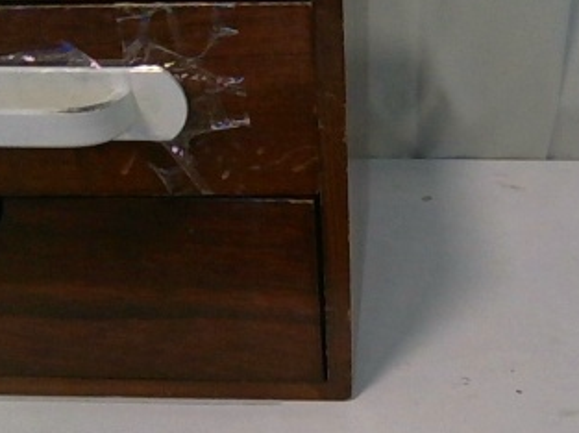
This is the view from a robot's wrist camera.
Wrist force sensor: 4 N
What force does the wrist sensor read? The wrist force sensor reads 4 N.
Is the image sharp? It is somewhat soft and grainy, but the main shapes are clear.
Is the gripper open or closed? Can't tell; no gripper is visible.
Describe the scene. A dark brown wooden piece of furniture with a white handle stands on a pale surface. Clear tape is stuck around the handle, and a light-coloured backdrop is behind it.
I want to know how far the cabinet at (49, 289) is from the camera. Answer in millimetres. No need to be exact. 363 mm.
